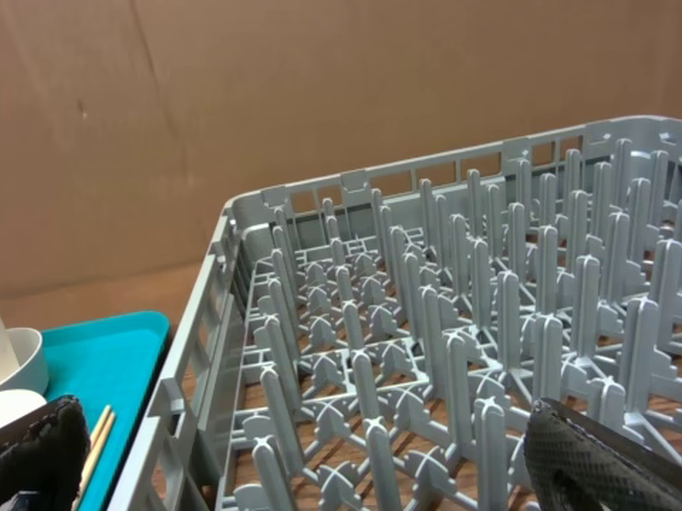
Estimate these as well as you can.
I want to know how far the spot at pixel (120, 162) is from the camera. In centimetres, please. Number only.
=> 56.5
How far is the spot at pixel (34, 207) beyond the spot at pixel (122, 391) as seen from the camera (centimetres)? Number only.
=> 17.7
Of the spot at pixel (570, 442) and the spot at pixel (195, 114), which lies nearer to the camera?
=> spot at pixel (570, 442)
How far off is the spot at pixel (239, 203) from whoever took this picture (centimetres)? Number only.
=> 52.7
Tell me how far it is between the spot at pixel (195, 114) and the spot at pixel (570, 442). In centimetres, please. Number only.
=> 55.5
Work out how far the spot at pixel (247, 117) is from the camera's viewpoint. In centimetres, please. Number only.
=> 55.7
